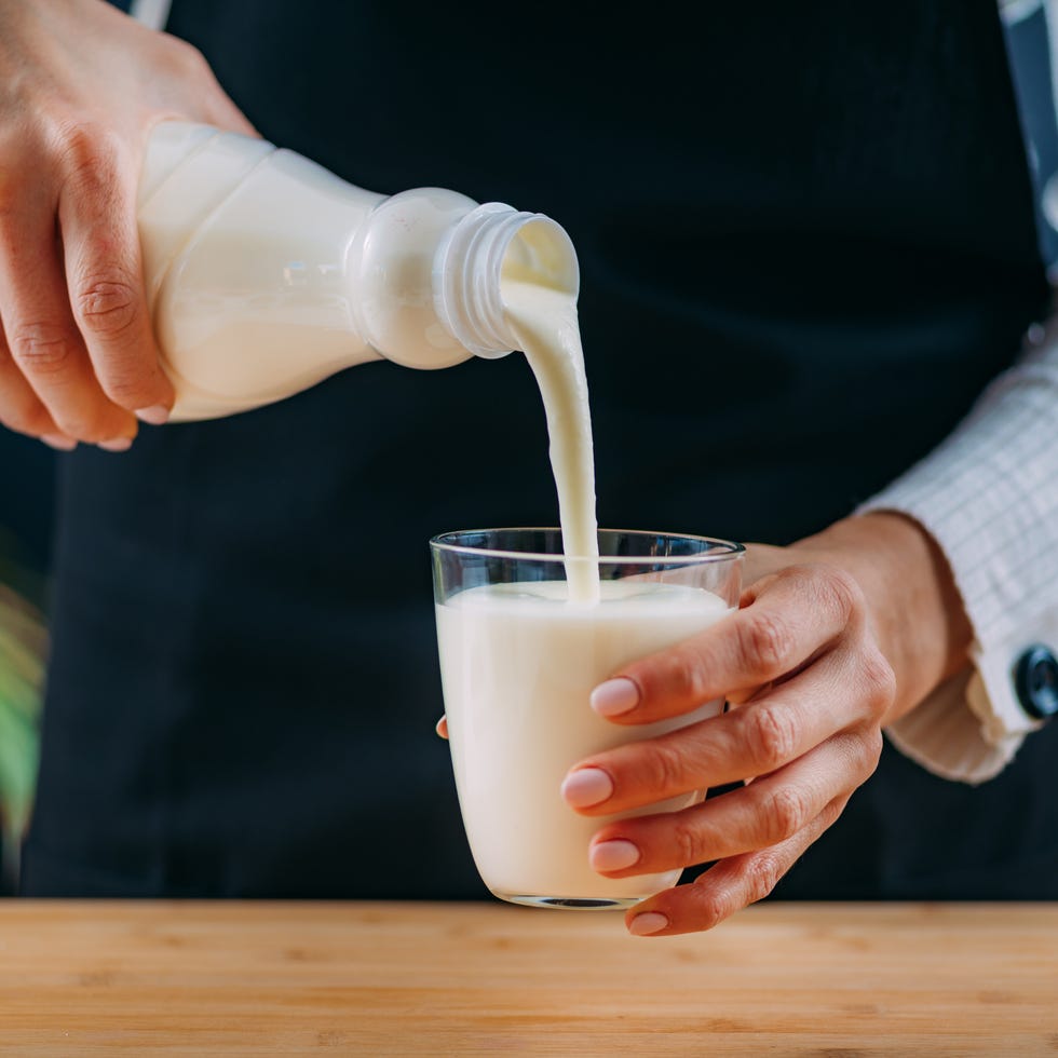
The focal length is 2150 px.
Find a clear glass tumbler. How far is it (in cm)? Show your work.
Pixel: (553, 685)
Edge pixels: (507, 898), (605, 529)
Span in pixels = sqrt((605 - 507)**2 + (898 - 529)**2) = 382 px
True span ~ 9.6 cm
Distance = focal length * true span / span in pixels = 2150 * 9.6 / 382 = 54.0 cm
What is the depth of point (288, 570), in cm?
75.4
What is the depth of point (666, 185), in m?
0.72
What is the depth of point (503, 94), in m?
0.73
